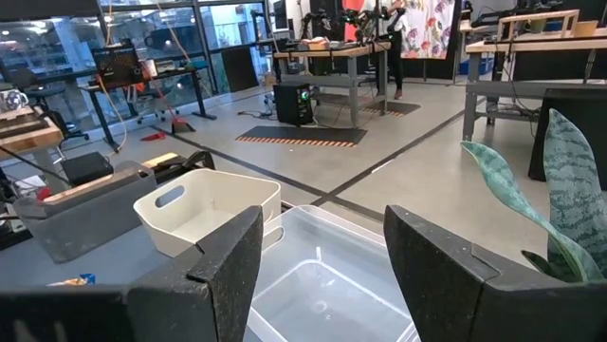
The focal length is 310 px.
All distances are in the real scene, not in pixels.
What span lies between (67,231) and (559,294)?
1.912ft

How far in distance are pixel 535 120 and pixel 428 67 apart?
290.1cm

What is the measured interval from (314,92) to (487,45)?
6.606 feet

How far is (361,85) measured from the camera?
3841 millimetres

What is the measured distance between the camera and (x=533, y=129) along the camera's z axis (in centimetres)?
271.6

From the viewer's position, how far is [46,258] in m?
0.488

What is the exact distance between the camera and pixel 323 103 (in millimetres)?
4096

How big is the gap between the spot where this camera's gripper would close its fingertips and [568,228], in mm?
199

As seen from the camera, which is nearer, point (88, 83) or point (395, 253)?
point (395, 253)

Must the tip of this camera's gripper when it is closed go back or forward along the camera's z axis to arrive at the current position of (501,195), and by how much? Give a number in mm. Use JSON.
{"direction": "forward", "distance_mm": 56}

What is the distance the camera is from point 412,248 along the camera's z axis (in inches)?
3.38

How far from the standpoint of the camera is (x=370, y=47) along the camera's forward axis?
319.6 cm

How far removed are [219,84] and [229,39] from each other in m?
0.730

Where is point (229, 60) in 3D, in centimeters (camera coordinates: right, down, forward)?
(-119.7, -177.4, 508.5)

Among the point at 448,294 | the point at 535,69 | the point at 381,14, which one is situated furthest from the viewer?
the point at 381,14

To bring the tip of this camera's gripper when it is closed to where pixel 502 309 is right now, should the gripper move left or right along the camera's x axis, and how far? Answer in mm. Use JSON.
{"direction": "right", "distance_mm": 25}

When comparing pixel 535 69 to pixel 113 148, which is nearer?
pixel 535 69

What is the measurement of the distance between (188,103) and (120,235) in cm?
462.9

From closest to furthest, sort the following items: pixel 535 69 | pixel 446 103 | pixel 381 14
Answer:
pixel 535 69
pixel 381 14
pixel 446 103

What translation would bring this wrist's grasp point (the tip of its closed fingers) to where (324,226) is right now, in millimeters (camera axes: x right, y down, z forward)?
(21, 61, 314)

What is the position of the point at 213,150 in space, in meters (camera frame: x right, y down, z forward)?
(-0.936, -0.188, 3.297)

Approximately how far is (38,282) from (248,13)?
17.626 ft

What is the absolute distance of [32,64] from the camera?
11.875ft

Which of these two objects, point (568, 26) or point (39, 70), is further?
point (39, 70)

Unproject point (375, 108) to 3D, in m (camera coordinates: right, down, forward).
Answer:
(0.921, -0.745, 3.886)

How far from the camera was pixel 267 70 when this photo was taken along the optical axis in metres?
5.566

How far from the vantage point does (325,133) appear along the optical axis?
3378 millimetres
